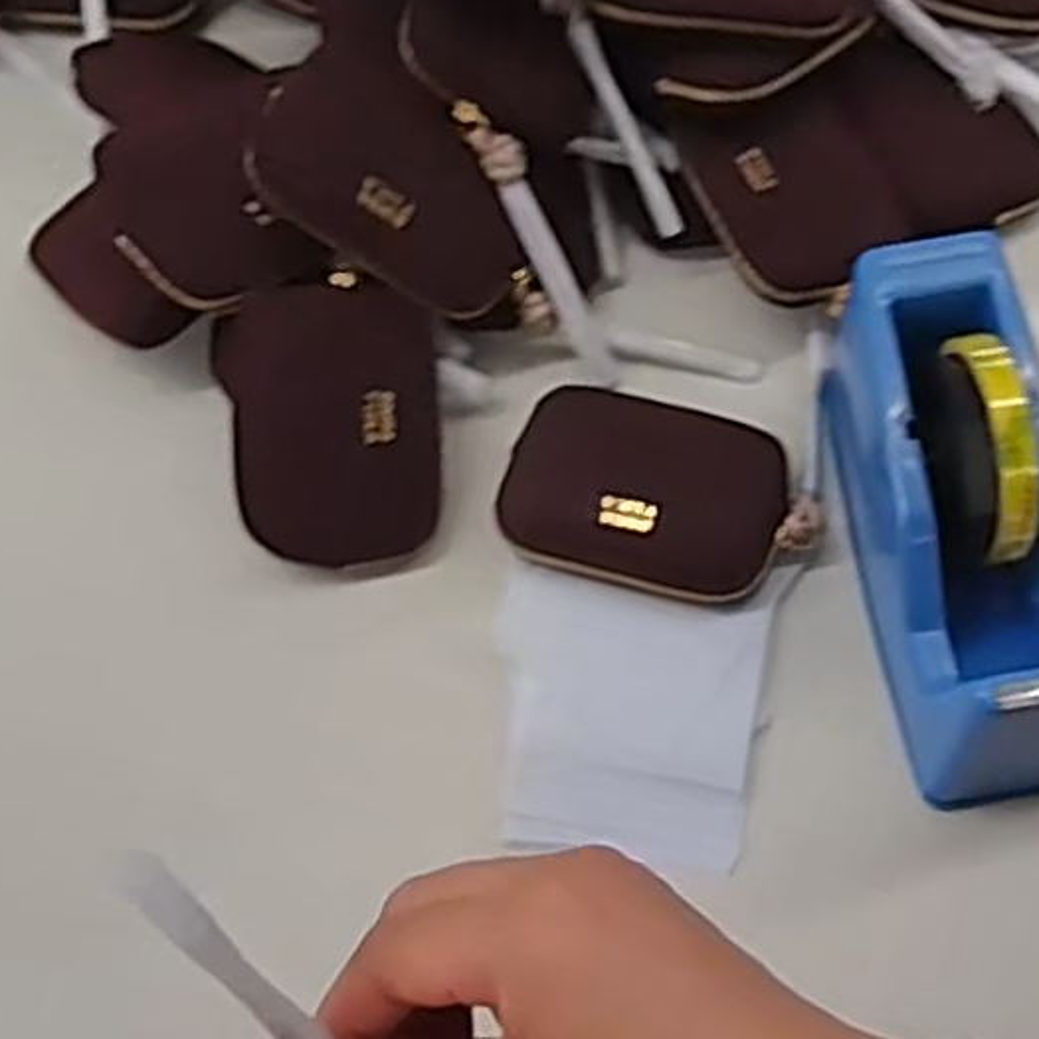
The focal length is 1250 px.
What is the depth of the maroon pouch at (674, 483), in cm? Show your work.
Edges: (510, 452), (814, 527)
True size ≈ 13.0 cm
Size in pixels = √((814 − 510)² + (527 − 452)²) = 313 px
Depth = focal length × true size ÷ size in pixels = 1250 × 13.0 ÷ 313 = 51.9 cm
